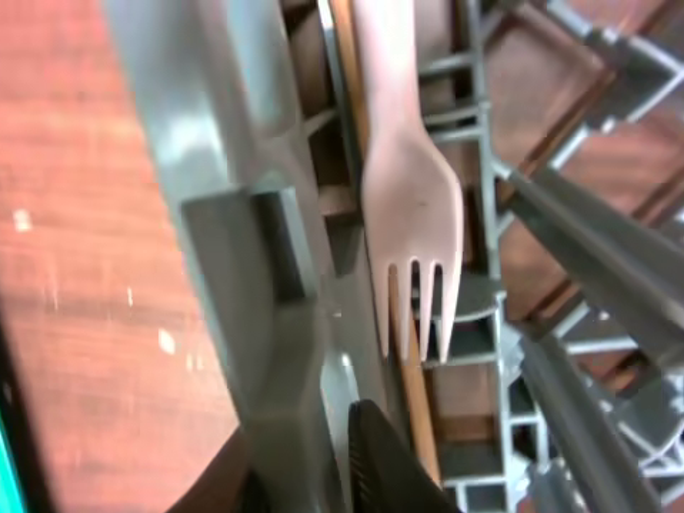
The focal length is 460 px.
Q: Quick one: depth of the spot at (172, 477)?
A: about 210 millimeters
Q: Estimate the distance that separates the spot at (540, 289) and the spot at (36, 390).
A: about 212 millimeters
Q: The spot at (36, 390) and the spot at (540, 289): which is further from the camera?
A: the spot at (36, 390)
Q: Distance of the spot at (617, 69) relative to the spot at (143, 203)?
A: about 153 millimeters
Q: quick q: the spot at (644, 446) under 68 millimeters from the cam?
A: no
Q: Not the pixel distance, the real one: how far is the spot at (644, 446) from the spot at (140, 312)?
A: about 182 millimeters
Q: Does the spot at (143, 203) appear deeper in the image than the spot at (617, 69)?
A: yes
Q: Report the depth value at the spot at (140, 312).
A: about 177 millimeters
